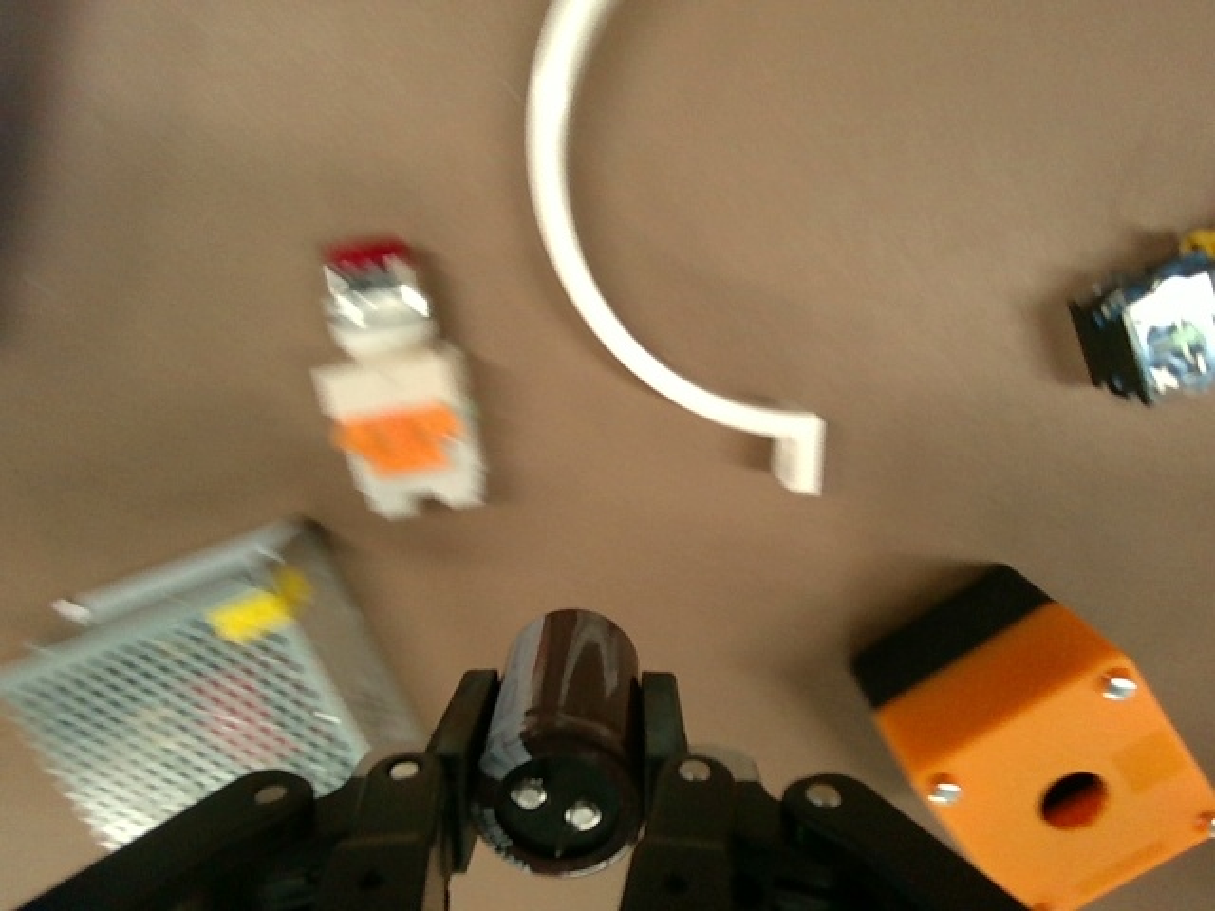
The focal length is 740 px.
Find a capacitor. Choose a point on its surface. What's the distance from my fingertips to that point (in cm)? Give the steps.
Where the fingertips would meet: pixel (567, 741), depth ≈ 16.4 cm
Capacitor: pixel (559, 792), depth ≈ 12.5 cm
Forward = object depth - fingertip depth = 12.5 - 16.4 = -3.9 cm
Right of the fingertips ≈ 0.1 cm
Down from the fingertips ≈ -0.6 cm
Total distance = √(forward² + right² + down²) = √((-3.9)² + 0.1² + (-0.6)²) = 3.9 cm
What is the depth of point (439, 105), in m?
0.216
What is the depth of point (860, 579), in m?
0.263
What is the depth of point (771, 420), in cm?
22.1
